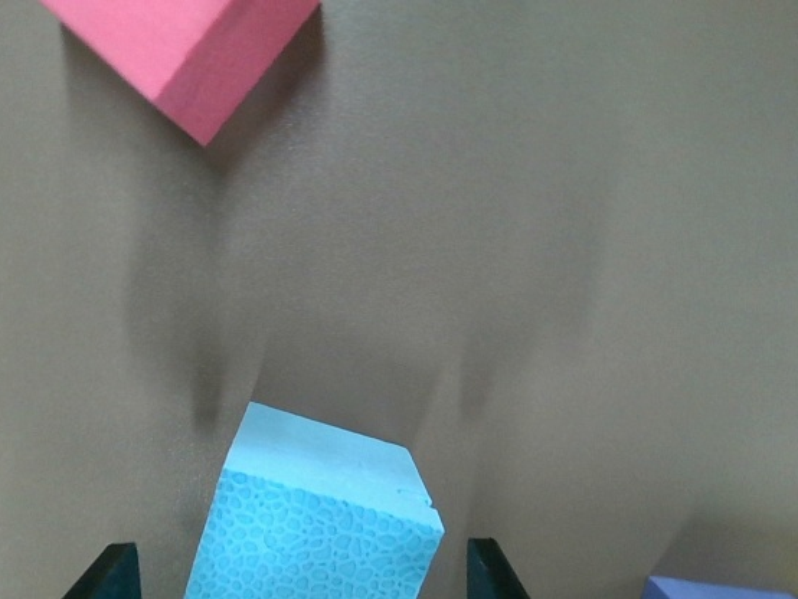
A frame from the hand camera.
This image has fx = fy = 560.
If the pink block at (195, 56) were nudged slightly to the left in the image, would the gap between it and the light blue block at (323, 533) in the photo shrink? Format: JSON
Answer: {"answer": "no"}
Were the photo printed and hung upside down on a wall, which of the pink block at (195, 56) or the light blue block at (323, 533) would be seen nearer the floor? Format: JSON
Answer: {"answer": "the pink block"}
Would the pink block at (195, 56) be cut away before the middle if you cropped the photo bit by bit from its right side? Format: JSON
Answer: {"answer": "no"}
